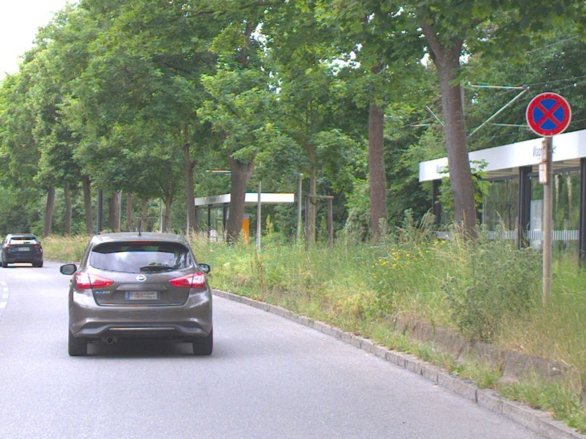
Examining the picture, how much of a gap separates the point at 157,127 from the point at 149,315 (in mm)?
38970

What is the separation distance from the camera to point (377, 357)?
2324 cm

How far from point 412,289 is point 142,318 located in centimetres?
451

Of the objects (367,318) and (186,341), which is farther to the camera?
(367,318)

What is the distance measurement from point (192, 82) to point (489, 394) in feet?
123

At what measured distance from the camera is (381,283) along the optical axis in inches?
1187

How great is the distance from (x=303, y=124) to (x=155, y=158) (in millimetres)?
27567

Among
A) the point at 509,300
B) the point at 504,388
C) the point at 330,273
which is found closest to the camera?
the point at 504,388

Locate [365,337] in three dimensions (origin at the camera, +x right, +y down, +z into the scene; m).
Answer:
(0.98, 1.58, 25.38)

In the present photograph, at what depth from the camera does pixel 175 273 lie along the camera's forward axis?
21860 mm

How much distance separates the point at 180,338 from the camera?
21710 millimetres

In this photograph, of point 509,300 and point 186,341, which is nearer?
point 509,300

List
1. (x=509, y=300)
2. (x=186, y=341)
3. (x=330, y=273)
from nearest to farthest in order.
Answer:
(x=509, y=300) < (x=186, y=341) < (x=330, y=273)

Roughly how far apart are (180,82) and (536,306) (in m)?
37.1

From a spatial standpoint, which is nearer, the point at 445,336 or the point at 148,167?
the point at 445,336

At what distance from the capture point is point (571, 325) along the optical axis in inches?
654

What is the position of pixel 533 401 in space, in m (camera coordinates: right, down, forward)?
(1.99, 1.50, 15.55)

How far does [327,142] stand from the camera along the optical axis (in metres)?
42.2

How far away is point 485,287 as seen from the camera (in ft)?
67.2

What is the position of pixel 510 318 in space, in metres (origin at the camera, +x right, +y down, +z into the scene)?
(2.19, 1.00, 19.04)

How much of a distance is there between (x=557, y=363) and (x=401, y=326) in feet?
20.8

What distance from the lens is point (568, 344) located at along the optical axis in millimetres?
16604

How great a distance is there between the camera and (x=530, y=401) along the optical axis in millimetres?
15630
